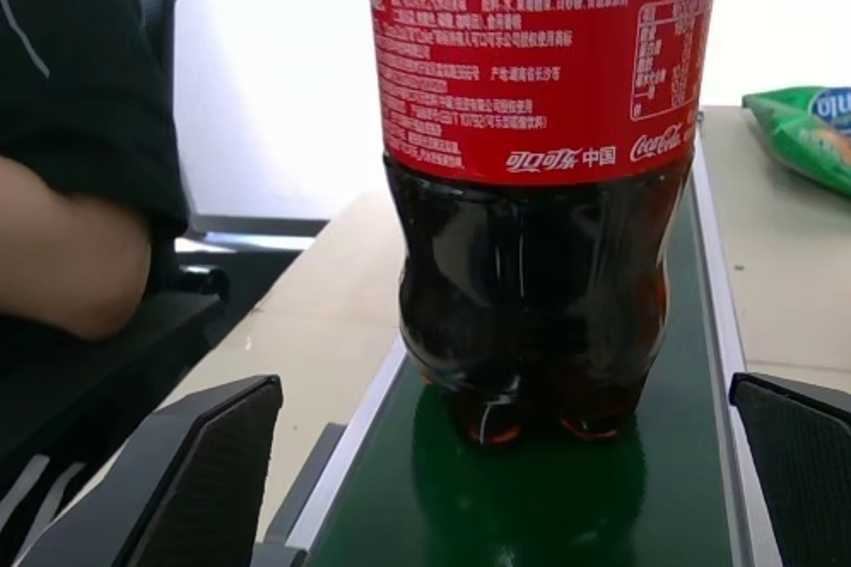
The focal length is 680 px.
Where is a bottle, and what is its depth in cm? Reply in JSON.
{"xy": [539, 40], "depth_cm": 10.3}
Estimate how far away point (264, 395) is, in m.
0.09
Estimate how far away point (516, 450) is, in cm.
15.4
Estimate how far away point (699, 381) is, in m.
0.17
